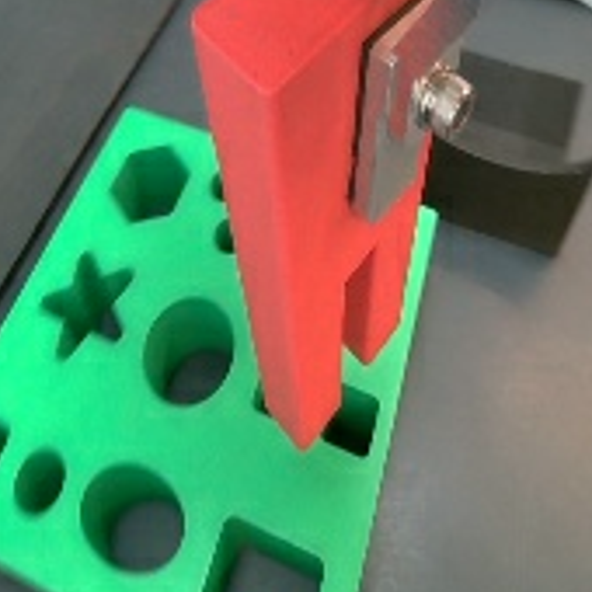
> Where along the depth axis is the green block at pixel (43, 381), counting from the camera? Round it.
I'd say 12 in.
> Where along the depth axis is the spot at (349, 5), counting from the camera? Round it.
I'd say 4 in.
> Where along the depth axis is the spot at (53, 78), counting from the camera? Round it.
I'd say 17 in.
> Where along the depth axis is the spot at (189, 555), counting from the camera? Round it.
I'd say 11 in.
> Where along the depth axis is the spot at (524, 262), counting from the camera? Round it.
I'd say 15 in.
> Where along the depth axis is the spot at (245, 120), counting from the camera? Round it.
I'd say 5 in.
